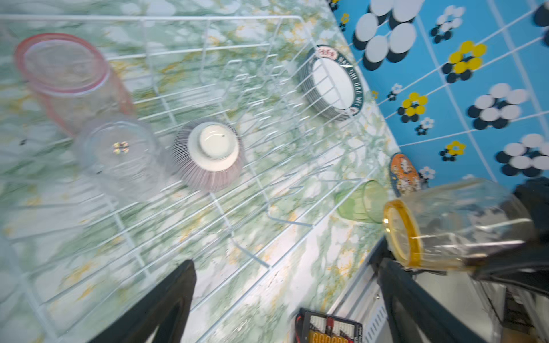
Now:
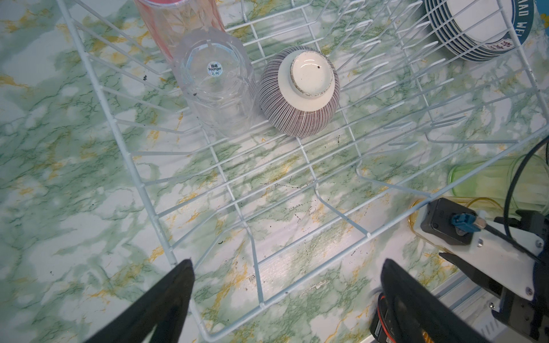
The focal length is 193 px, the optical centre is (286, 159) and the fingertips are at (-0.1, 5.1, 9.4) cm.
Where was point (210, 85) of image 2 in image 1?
[116, 163]
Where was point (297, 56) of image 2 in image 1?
[203, 128]
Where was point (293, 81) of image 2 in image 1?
[201, 149]
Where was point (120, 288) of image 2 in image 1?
out of view
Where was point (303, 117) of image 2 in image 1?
[213, 176]
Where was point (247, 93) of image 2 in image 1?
[156, 164]
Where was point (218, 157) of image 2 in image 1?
[125, 223]
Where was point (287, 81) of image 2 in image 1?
[195, 149]
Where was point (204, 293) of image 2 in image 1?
out of view
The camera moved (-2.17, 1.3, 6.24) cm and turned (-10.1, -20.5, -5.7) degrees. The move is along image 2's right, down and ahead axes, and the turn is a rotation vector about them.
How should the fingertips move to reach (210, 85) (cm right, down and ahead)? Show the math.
In image 1: (116, 163)
Lens distortion: small, but non-square pixels can throw off triangulation
Depth ≈ 16.6 cm
Right of the camera ≈ -6.6 cm
Down from the camera ≈ -5.9 cm
From the fingertips = (right, down, depth) - fingertips = (-6.6, -5.9, 16.6) - (-0.1, 5.1, 9.4) = (-6.5, -11.0, 7.2) cm
Between the fingers? no
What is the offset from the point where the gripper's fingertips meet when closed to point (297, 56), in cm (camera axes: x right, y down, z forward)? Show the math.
In image 1: (203, 128)
Lens distortion: small, but non-square pixels can throw off triangulation
Depth ≈ 21.2 cm
Right of the camera ≈ 1.2 cm
Down from the camera ≈ -10.5 cm
From the fingertips = (right, down, depth) - fingertips = (1.2, -10.5, 21.2) - (-0.1, 5.1, 9.4) = (1.3, -15.6, 11.8) cm
Between the fingers? no
